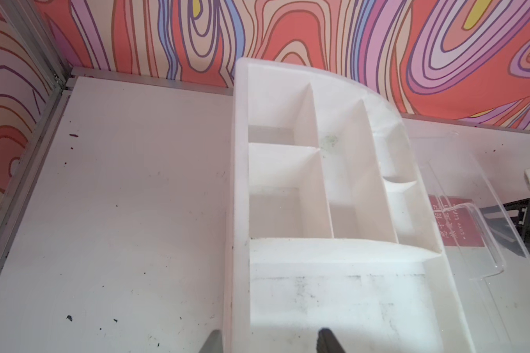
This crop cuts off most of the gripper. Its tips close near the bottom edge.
<question>How far is the white compartmented organizer located at 337,262 laterally from where the fingertips are (centimetres)? Return JSON. Positive means right.</question>
<answer>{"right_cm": 5.2}</answer>
<question>How far away does the white compartmented organizer located at 337,262 sit from the point where this was shot (centimetres)? Return JSON.</question>
<answer>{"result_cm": 20.4}</answer>
